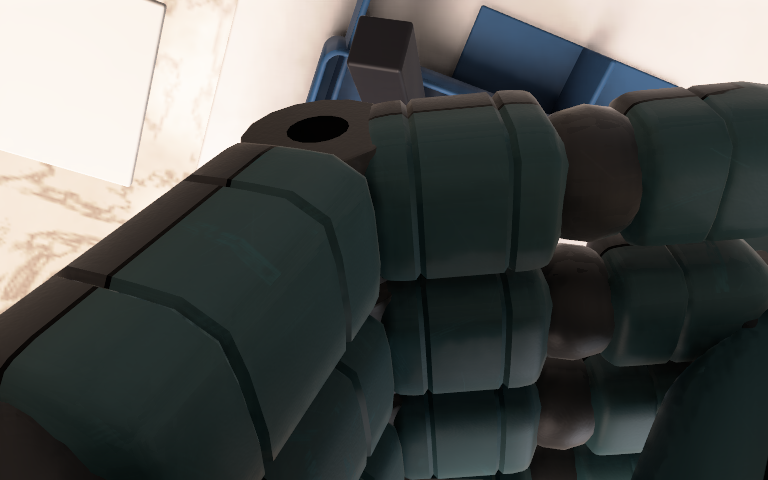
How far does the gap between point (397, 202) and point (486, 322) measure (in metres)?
0.029

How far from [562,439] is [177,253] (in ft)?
0.304

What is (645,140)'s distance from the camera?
8.6 cm

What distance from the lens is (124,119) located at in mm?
390

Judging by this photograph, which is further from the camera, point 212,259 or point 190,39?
point 190,39

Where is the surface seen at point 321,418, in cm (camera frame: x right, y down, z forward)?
(-0.9, 2.5, 8.2)

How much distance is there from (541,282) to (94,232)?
4.375 feet

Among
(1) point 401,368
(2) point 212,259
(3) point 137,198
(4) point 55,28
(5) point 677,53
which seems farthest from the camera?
(3) point 137,198

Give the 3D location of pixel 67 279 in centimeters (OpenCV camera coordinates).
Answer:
(-3.3, 0.4, 6.1)

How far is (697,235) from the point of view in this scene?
0.091 meters

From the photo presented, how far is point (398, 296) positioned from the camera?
0.100 meters

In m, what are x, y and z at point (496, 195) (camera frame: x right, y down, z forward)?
(0.016, -0.006, 0.084)

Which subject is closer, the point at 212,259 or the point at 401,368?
the point at 212,259

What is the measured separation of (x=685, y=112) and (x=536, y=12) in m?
0.334

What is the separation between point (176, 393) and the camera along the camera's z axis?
0.051 meters

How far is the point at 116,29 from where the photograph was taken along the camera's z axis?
0.364m

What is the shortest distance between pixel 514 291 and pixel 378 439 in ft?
0.118

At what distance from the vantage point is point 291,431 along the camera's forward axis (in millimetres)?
72

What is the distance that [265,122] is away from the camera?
9.4 cm

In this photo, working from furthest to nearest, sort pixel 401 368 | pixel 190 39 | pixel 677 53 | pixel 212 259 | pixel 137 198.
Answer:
pixel 137 198 > pixel 190 39 > pixel 677 53 > pixel 401 368 > pixel 212 259

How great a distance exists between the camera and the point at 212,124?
0.405 meters

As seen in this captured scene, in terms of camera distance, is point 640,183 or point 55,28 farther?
point 55,28

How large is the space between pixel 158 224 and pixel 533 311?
0.062 metres
